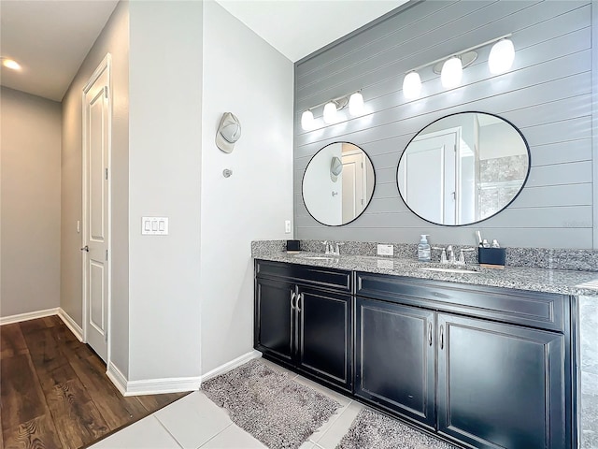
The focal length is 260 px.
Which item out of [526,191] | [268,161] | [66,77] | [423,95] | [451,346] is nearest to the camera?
[451,346]

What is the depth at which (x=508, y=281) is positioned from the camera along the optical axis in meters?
1.16

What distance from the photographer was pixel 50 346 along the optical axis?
8.16 ft

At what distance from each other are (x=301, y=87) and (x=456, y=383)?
8.96ft

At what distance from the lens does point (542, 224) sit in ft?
5.03

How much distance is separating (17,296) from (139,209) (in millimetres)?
2771

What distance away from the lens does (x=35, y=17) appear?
83.0 inches

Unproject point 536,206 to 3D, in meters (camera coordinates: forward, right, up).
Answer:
(1.55, 1.40, 0.11)

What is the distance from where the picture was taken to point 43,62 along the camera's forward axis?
2662 mm

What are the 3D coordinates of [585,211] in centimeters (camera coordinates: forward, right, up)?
(142, 154, 7)

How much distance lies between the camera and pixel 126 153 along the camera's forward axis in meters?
1.80

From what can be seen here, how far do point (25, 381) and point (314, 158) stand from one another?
287cm

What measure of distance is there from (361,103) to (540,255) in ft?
5.46

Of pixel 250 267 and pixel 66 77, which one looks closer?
pixel 250 267

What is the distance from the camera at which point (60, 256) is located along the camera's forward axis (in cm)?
342

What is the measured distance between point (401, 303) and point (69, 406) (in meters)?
2.13

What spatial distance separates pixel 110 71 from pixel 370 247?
2471 mm

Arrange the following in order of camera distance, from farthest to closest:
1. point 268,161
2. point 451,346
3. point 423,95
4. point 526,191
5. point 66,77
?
1. point 66,77
2. point 268,161
3. point 423,95
4. point 526,191
5. point 451,346

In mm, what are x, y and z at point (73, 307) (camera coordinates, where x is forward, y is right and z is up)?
(2920, -2492, -913)

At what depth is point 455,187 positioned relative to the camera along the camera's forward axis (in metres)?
1.83

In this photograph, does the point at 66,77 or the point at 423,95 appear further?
the point at 66,77

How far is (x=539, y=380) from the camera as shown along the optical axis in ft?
3.61

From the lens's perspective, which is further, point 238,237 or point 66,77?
point 66,77
